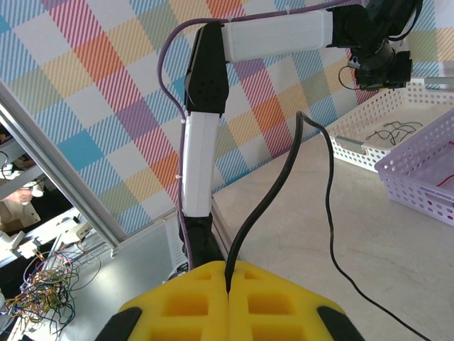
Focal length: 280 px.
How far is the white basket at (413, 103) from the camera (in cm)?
72.5
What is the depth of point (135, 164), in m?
0.804
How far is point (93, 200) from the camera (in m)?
0.802
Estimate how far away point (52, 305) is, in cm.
68.6
